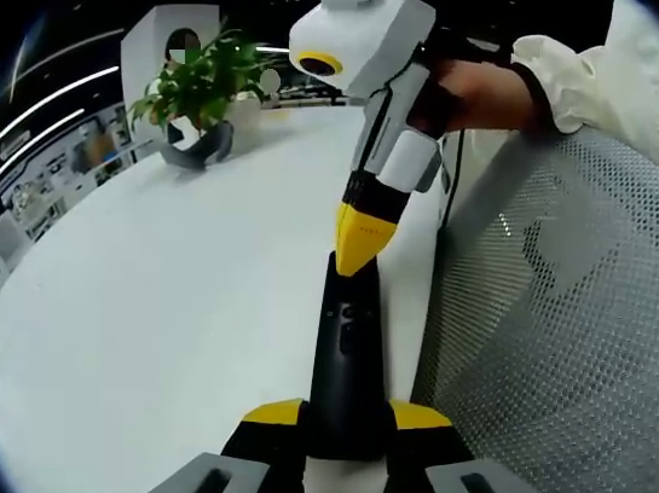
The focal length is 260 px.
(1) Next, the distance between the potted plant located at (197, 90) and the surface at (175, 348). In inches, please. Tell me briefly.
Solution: Best guess: 21.8 inches.
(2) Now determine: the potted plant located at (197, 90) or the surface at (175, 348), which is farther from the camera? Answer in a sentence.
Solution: The potted plant located at (197, 90) is further.
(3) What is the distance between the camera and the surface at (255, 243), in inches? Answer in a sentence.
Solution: I'd say 9.8 inches.
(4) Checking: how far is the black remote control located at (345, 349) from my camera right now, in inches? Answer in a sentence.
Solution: It's 4.9 inches away.
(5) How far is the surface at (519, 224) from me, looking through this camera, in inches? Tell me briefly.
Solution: 5.5 inches or so.
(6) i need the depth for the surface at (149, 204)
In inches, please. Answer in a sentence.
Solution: Its depth is about 14.9 inches.
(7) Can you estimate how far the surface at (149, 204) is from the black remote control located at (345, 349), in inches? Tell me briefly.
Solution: Approximately 17.5 inches.
